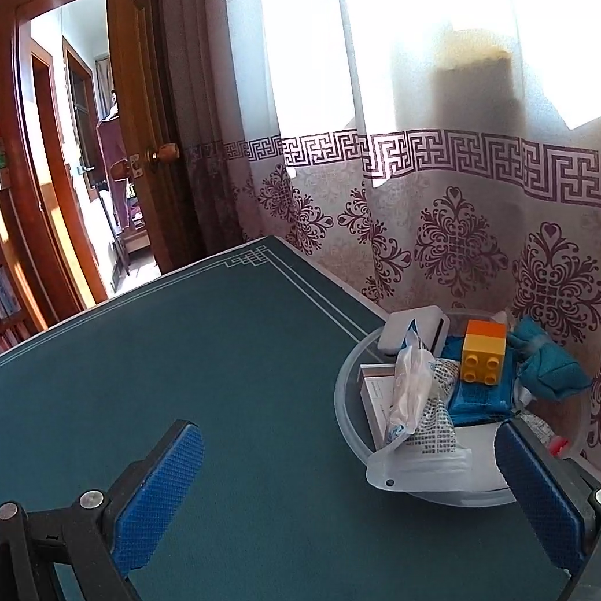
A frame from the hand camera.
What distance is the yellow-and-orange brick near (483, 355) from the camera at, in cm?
24.3 centimetres
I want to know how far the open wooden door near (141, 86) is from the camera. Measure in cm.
63.9 centimetres
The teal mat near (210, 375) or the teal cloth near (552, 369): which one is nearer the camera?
the teal cloth
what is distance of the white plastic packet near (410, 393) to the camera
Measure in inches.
9.7 inches
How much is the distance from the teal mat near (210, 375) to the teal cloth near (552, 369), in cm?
34.5 centimetres
